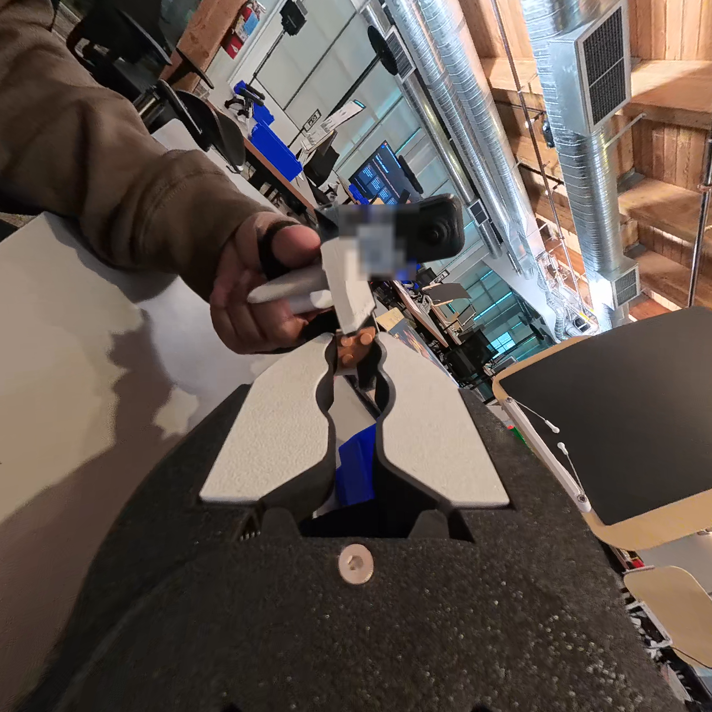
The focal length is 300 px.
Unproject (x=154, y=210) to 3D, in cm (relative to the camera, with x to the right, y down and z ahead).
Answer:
(-15.6, -11.2, 23.0)

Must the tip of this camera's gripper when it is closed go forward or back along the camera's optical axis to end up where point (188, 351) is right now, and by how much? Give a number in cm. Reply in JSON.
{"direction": "forward", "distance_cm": 11.5}

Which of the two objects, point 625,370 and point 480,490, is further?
point 625,370

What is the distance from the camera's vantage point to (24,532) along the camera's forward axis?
0.13 metres

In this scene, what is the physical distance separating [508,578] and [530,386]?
63.8 cm

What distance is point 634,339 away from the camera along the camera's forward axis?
0.58m

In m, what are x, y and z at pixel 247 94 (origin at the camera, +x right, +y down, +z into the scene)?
(-0.607, -1.457, 1.666)

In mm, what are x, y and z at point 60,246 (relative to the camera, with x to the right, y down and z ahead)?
(-223, -83, 226)

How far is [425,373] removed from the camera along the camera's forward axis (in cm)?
10.2

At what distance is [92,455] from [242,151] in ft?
1.79

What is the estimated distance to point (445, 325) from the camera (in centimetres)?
471.0

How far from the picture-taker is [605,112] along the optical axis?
2.27 m

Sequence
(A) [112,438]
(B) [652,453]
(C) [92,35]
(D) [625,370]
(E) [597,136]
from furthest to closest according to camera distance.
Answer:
(E) [597,136], (C) [92,35], (D) [625,370], (B) [652,453], (A) [112,438]

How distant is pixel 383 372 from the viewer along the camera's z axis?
10.1cm

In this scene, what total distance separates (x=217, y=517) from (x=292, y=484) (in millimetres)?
16

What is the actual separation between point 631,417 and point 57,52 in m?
0.81

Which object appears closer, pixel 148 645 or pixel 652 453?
pixel 148 645

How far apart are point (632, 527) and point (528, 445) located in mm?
165

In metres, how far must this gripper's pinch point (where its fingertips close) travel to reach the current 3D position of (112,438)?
0.16

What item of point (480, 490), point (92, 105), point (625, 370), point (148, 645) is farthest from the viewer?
point (625, 370)

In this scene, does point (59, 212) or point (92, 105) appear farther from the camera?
point (59, 212)

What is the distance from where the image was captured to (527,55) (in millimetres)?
3564

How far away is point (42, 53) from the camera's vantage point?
0.674 feet

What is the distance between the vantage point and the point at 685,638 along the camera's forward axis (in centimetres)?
116.0

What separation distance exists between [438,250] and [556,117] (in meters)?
3.44

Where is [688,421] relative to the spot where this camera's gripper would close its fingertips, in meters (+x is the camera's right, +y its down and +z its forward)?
(0.527, 0.112, 0.329)

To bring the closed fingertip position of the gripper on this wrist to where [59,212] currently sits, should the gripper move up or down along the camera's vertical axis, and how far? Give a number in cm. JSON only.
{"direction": "up", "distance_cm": 10.6}
